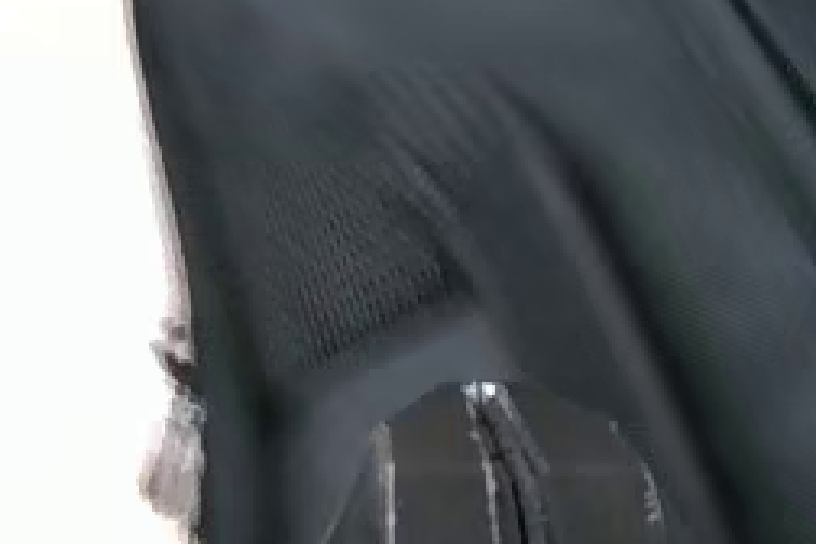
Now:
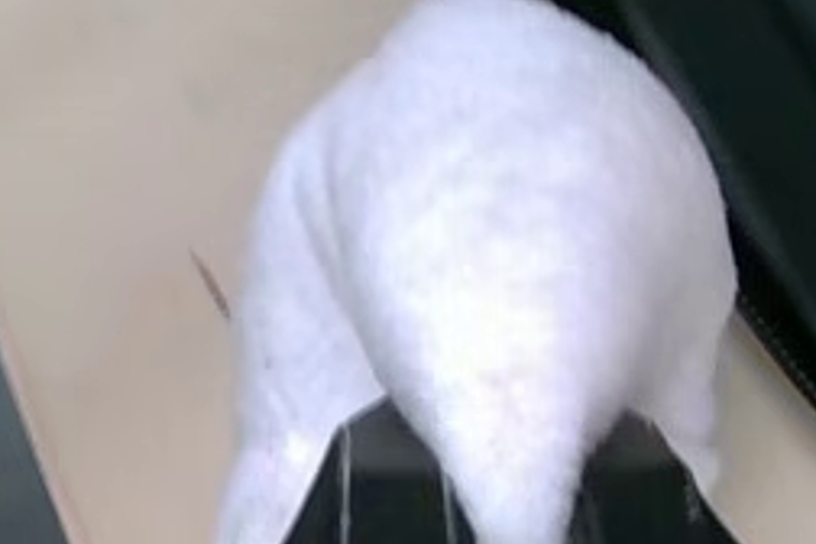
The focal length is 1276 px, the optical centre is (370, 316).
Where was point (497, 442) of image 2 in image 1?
moved
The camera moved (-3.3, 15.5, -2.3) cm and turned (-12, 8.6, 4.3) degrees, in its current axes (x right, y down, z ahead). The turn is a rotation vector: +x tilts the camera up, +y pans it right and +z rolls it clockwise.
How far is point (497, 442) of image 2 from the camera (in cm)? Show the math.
Same point in image 1: it moved, so can't triangulate
Estimated depth ≈ 7.4 cm
